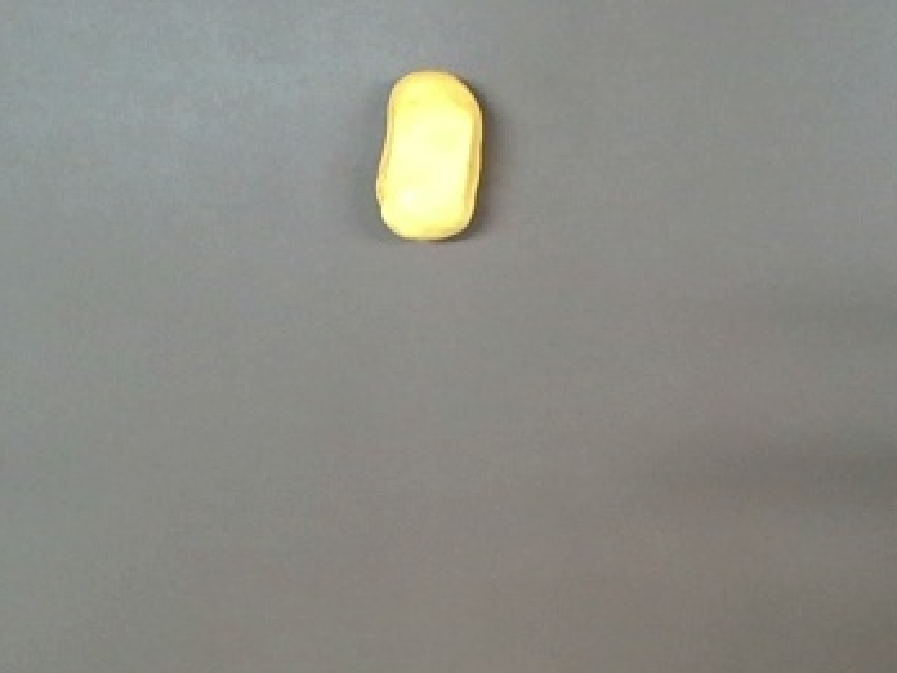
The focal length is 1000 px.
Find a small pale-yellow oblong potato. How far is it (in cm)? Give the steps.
Pixel: (434, 122)
Opposite edges: (419, 237), (443, 74)
Size in the image = √((443 − 419)² + (237 − 74)²) = 165 px
Physical size ≈ 9.0 cm
Distance = focal length × physical size / size in the image = 1000 × 9.0 / 165 = 54.5 cm
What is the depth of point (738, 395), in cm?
61.8
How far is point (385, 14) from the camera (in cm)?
57.6
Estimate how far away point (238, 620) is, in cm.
66.8
